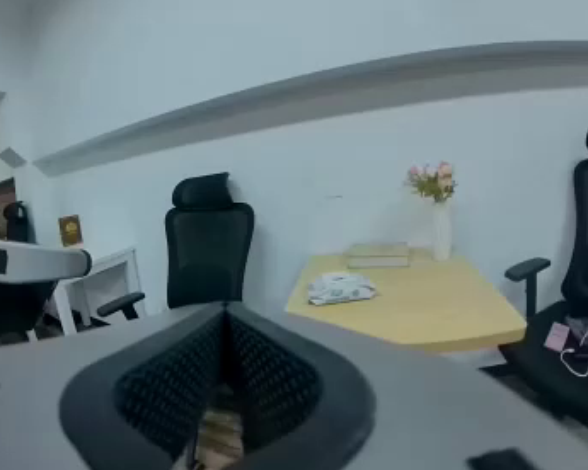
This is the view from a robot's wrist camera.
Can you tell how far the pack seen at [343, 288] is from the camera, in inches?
31.0 in
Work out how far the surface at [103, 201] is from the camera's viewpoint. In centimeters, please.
144.8 cm
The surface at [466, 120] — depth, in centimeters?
97.2 cm
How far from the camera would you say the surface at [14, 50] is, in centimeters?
100.1 cm
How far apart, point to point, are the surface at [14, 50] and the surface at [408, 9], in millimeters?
2910 mm
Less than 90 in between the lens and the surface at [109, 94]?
yes
